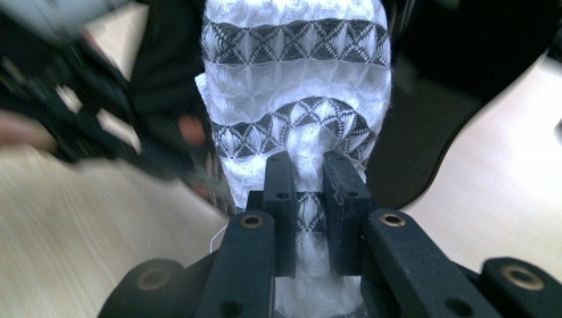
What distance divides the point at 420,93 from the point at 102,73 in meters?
0.192

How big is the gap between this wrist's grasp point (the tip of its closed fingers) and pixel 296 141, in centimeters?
1.7

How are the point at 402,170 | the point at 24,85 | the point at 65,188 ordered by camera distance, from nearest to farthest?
the point at 24,85 → the point at 402,170 → the point at 65,188

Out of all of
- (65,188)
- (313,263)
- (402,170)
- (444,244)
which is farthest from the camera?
(65,188)

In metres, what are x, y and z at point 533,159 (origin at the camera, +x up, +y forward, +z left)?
(-0.001, 0.291, -0.257)

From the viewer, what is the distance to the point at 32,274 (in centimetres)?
23.9

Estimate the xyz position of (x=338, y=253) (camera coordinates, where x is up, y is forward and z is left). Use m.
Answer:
(-0.026, 0.078, -0.016)

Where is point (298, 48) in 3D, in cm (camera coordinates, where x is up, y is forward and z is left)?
(3.6, 9.3, -0.6)

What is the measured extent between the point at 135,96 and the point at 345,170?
0.133m

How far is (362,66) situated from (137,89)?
0.411 ft

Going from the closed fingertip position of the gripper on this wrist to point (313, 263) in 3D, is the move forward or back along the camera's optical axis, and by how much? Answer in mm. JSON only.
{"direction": "back", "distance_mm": 23}

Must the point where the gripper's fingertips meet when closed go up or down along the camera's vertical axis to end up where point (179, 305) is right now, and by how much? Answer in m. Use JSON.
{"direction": "down", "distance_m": 0.021}

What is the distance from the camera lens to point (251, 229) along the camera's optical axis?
0.067 m

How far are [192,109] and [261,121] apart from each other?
78mm

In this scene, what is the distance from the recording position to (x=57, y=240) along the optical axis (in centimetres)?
25.4

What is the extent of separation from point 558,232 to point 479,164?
0.083 m

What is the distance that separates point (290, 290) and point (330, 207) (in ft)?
0.093

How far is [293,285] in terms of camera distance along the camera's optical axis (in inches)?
3.45

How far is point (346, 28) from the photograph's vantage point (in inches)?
3.54

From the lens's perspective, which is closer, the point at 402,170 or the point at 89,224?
the point at 402,170

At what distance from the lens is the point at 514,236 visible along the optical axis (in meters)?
0.253

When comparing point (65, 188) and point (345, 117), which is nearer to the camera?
point (345, 117)

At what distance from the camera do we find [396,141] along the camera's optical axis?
0.583ft

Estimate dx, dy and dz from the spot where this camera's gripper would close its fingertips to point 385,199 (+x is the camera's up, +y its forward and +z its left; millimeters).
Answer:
(-25, 109, -72)

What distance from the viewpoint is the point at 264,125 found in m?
0.104

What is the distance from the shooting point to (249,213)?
0.239 feet

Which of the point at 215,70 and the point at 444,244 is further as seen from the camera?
the point at 444,244
